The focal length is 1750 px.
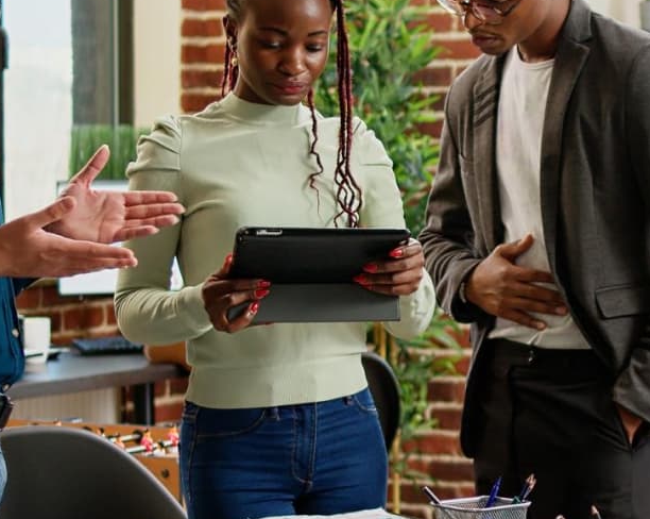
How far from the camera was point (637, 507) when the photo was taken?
2.79m

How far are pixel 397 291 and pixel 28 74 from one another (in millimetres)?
3211

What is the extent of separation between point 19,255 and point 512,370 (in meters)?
0.97

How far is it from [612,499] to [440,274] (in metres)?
0.50

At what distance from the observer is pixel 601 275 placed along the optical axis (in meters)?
2.74

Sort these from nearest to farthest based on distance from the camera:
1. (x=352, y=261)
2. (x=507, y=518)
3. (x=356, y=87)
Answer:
(x=507, y=518)
(x=352, y=261)
(x=356, y=87)

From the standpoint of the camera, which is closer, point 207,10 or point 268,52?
point 268,52

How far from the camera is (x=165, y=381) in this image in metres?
5.60

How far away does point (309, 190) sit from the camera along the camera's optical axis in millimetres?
2756

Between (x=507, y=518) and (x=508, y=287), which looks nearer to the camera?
(x=507, y=518)

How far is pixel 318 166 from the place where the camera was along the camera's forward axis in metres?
2.77

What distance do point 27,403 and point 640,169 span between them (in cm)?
270

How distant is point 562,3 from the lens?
284 centimetres

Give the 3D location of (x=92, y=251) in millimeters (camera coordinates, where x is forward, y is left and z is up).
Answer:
(2219, 293, 10)

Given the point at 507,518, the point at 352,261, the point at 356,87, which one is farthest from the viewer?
the point at 356,87

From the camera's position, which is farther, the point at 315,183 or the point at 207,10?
the point at 207,10

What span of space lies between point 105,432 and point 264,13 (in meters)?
1.88

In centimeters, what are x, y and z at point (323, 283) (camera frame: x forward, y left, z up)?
(257, 0, -4)

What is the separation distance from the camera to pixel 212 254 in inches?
107

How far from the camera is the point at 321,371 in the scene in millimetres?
2657

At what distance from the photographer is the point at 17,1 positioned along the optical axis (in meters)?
5.55

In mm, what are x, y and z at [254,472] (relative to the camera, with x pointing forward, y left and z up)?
(2618, 106, -319)

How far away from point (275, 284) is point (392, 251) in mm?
182
